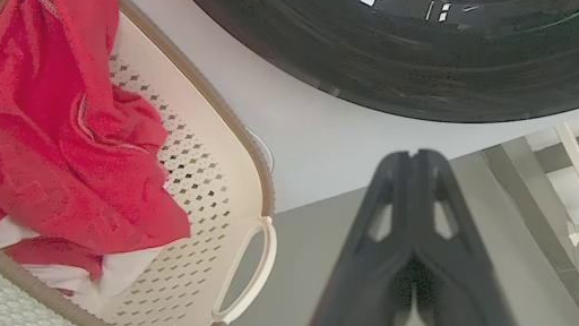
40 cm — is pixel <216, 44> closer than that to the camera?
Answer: no
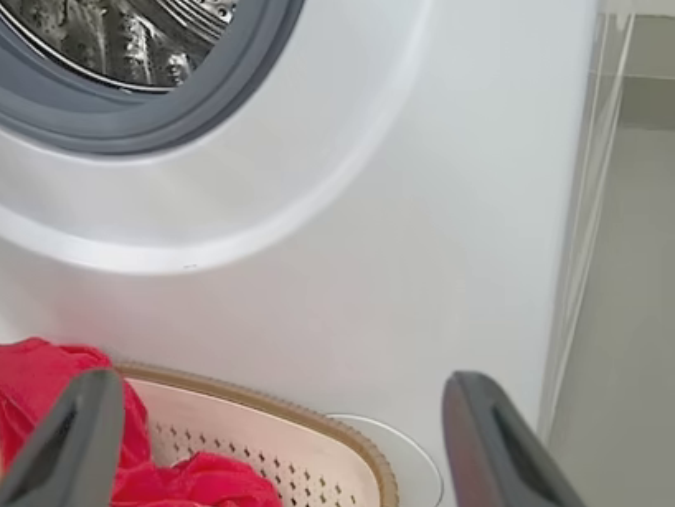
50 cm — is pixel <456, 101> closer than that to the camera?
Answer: yes
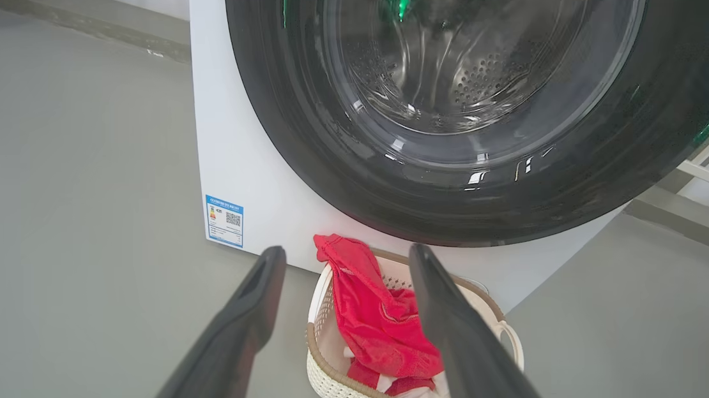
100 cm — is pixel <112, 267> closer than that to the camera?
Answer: yes
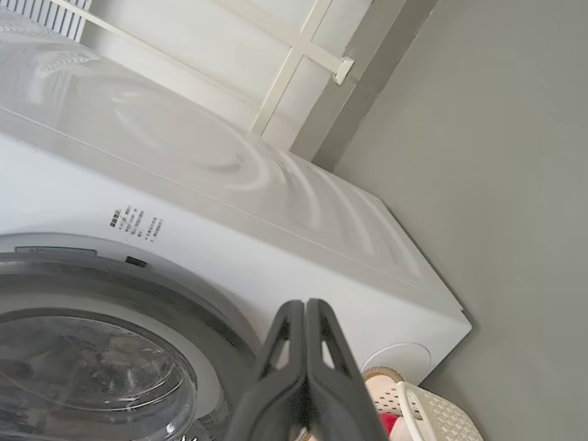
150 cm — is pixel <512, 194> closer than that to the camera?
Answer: yes
